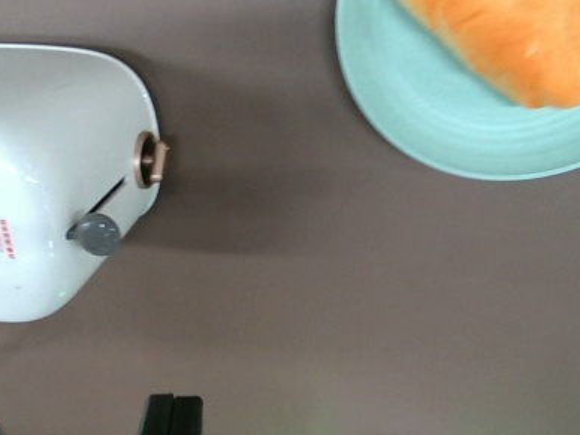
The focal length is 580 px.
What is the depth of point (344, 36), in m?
0.342
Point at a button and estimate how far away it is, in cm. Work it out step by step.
Location: (94, 232)
Endpoints: (78, 221), (117, 246)
Span in the image = sqrt((117 - 78)^2 + (246 - 221)^2) = 46 px
True span ≈ 2.4 cm
Distance from the camera = focal length * true span / span in the image = 580 * 2.4 / 46 = 30.3 cm
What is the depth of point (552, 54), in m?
0.306
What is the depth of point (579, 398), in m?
0.444
